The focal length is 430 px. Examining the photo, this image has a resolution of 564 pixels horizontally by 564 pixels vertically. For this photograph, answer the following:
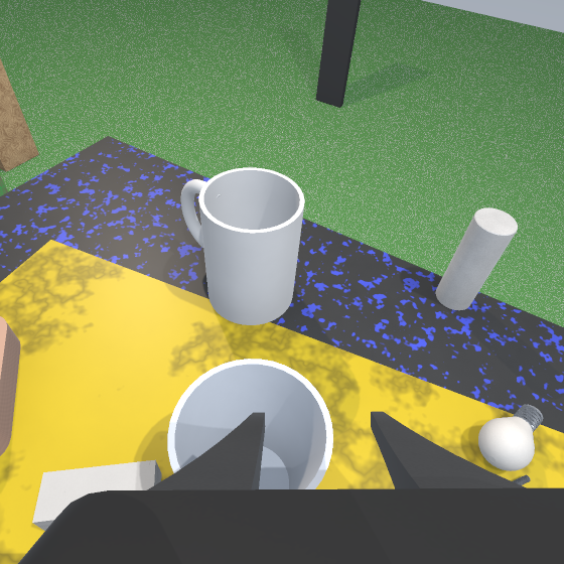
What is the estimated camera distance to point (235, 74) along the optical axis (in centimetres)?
260.3

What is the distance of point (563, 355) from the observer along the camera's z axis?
1.056ft

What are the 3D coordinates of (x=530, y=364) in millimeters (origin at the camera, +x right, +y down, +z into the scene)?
(182, 60, 315)

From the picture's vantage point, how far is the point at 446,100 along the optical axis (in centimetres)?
254.7

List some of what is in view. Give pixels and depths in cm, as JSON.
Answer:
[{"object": "mug", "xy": [243, 255], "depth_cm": 26.7}, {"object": "cup", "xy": [243, 395], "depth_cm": 22.5}, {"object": "block", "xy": [90, 481], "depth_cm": 22.2}, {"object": "bulb", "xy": [511, 439], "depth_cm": 24.5}, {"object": "cylinder", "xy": [475, 257], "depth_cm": 30.2}]

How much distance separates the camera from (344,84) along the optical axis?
2.305 metres

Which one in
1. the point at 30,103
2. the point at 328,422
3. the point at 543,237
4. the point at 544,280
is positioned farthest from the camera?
the point at 30,103

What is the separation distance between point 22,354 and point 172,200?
0.622ft

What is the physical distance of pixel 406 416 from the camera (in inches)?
11.07

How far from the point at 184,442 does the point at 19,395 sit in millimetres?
145

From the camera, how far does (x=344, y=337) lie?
0.320 meters

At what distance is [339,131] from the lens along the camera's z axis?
2.224 metres

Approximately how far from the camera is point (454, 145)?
220.2cm

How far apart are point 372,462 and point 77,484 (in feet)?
0.542

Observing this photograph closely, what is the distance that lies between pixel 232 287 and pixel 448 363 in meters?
0.165

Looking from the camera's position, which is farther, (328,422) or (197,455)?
(197,455)

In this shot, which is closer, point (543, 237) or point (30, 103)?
point (543, 237)

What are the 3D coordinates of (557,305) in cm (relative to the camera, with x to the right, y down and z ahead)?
(97.2, 8.3, 151.1)
